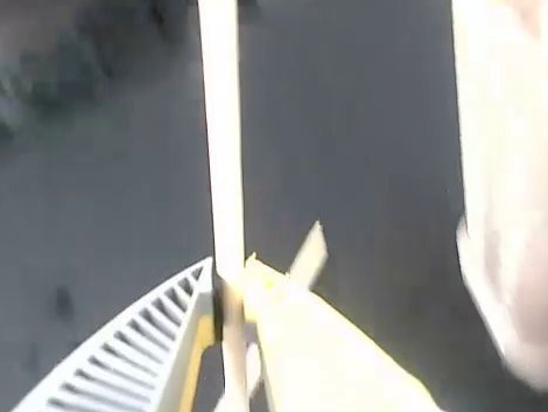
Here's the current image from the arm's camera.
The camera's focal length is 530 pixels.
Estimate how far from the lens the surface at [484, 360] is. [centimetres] about 24.1 centimetres
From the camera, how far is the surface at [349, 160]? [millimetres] about 318 millimetres
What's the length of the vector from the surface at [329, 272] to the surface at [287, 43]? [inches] about 7.5 inches
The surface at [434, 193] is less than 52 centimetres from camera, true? yep
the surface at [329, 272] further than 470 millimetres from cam nope
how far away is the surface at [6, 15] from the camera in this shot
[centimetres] about 57.3 centimetres
